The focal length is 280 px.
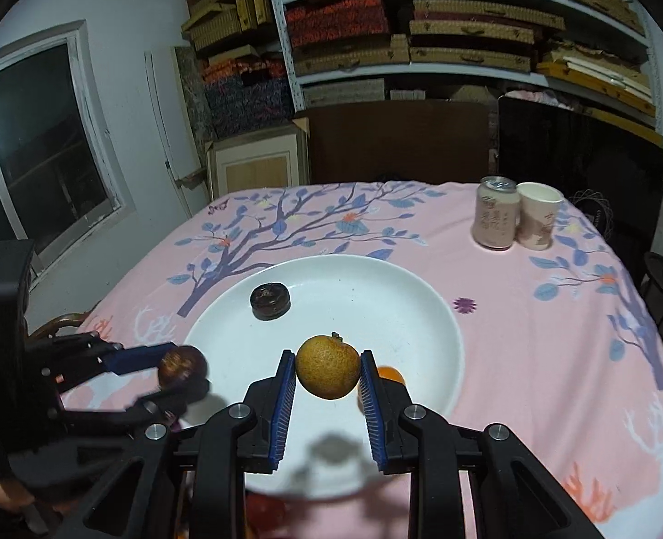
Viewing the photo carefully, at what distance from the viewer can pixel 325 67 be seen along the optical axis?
104.5 cm

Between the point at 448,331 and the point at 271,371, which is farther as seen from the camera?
the point at 271,371

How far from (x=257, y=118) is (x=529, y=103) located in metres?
1.338

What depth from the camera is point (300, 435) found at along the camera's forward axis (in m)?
0.191

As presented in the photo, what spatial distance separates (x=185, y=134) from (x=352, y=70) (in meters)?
0.977

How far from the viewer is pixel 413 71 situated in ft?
3.120

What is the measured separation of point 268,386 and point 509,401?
8.07 inches

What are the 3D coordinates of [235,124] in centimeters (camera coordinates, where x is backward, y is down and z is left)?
(-142.8, -85.9, 55.7)

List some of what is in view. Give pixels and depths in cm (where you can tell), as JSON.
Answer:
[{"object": "round table", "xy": [532, 342], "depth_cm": 22.1}, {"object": "brown board", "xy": [395, 141], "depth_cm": 114.2}, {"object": "dark panel", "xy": [578, 150]}, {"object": "dark window", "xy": [48, 159]}, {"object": "pale framed cabinet", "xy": [256, 161], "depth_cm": 135.0}]

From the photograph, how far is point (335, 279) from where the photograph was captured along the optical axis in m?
0.323

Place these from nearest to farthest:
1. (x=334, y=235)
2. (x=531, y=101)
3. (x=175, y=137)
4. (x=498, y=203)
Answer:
(x=498, y=203), (x=334, y=235), (x=531, y=101), (x=175, y=137)

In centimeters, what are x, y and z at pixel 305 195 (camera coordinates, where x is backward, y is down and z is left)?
(-58.1, -15.7, 5.5)

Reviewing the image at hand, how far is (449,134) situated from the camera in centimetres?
104.0

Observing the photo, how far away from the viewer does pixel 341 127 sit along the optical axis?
3.906 ft

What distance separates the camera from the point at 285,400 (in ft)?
0.289

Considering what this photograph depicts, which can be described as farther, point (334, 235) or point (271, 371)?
point (334, 235)

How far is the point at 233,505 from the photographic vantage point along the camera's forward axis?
0.138 ft

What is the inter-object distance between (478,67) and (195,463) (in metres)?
1.359
